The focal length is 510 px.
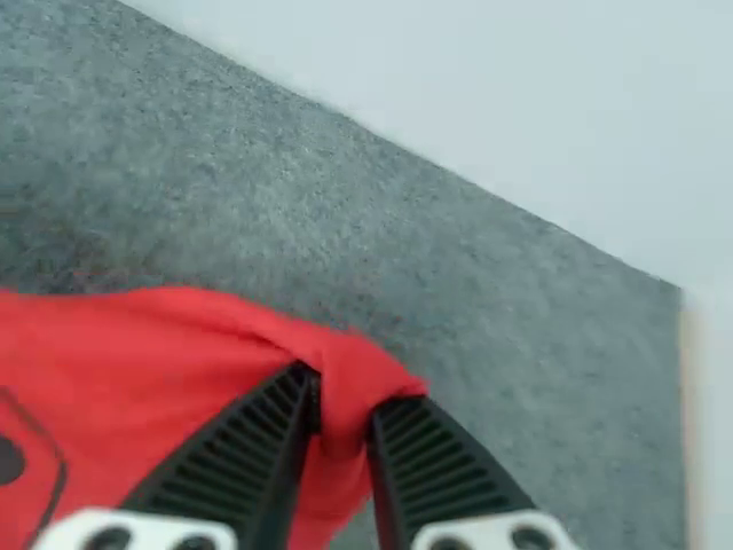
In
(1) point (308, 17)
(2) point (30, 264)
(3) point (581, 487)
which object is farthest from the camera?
(3) point (581, 487)

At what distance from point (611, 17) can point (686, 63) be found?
0.214 ft

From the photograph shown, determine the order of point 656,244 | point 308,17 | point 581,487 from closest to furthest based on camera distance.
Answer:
1. point 308,17
2. point 581,487
3. point 656,244

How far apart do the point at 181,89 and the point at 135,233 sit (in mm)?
113

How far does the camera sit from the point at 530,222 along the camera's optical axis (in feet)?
1.561

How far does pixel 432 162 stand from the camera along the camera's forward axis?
444mm

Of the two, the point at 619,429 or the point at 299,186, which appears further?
the point at 619,429

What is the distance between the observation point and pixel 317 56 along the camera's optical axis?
38.6 cm

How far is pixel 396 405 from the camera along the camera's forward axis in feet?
0.378

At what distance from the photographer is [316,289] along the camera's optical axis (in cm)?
36.1

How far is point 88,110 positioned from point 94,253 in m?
0.097

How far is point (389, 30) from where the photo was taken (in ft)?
1.204

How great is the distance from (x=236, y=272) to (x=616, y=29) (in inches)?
11.66

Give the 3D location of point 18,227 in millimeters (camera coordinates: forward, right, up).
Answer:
(291, -201, 27)

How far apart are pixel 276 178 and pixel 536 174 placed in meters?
0.231

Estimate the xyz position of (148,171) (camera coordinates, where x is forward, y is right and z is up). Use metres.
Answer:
(0.333, -0.147, 0.067)

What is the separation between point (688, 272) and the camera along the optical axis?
0.530 m

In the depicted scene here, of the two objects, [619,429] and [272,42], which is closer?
[272,42]

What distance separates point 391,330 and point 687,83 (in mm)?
271

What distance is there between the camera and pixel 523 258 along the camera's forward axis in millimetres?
458

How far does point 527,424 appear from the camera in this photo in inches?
15.94

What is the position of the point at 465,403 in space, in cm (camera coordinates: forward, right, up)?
(38.6, 6.6, -9.6)
